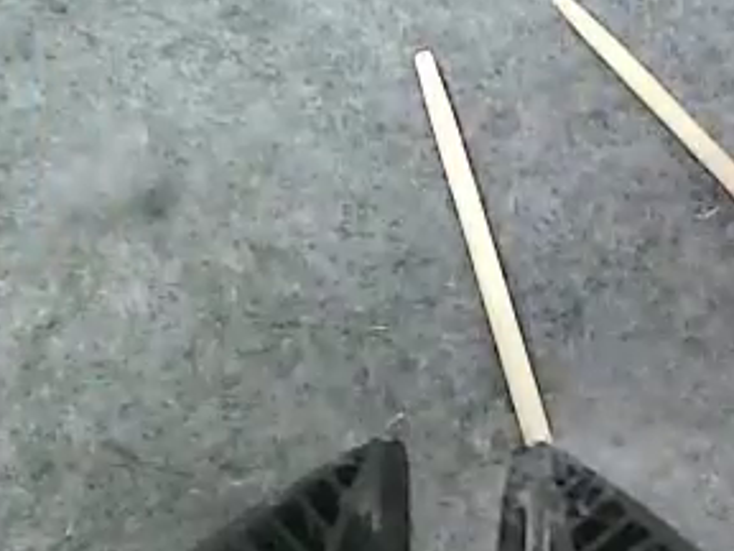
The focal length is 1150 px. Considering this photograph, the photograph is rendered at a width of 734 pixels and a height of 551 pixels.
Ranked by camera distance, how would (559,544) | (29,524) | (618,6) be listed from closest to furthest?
(559,544), (29,524), (618,6)

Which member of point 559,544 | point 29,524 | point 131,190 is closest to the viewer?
point 559,544

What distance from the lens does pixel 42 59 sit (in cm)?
26.5

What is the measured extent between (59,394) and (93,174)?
0.049m

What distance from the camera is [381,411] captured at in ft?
0.768

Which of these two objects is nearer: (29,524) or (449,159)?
(29,524)

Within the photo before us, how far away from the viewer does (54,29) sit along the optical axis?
10.58 inches

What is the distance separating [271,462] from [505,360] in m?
0.052

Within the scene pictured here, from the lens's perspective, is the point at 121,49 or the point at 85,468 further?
the point at 121,49

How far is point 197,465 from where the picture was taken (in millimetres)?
228

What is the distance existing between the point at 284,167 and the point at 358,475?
0.449 feet

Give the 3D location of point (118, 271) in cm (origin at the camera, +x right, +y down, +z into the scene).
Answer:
(-5.1, -0.1, 24.4)

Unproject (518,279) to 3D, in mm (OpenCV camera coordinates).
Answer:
(33, 1, 249)

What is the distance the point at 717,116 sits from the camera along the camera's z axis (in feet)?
0.889

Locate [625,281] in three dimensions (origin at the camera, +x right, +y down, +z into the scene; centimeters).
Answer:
(5.7, 0.1, 25.0)

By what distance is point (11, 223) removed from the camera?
24.8 centimetres

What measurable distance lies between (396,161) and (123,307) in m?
0.067

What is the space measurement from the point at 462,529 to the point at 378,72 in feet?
0.356

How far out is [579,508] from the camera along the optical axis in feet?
0.416

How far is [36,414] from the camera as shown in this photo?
23.1 cm

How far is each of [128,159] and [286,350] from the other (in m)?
0.056

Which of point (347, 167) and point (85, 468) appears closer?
point (85, 468)

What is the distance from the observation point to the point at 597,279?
9.84 inches
